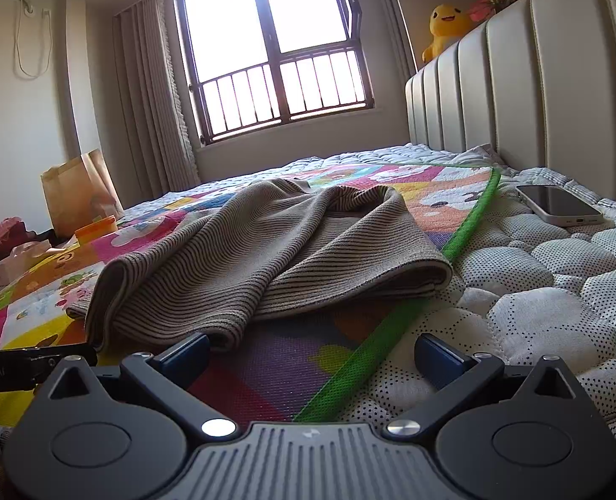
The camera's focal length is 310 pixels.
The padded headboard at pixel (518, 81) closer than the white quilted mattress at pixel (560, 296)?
Nope.
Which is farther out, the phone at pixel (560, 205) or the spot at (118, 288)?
The phone at pixel (560, 205).
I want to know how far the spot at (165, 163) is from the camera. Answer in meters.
2.269 m.
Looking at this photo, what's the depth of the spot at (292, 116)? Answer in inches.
89.4 in.
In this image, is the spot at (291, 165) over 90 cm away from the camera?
Yep.
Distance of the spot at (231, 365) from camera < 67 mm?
Nope.
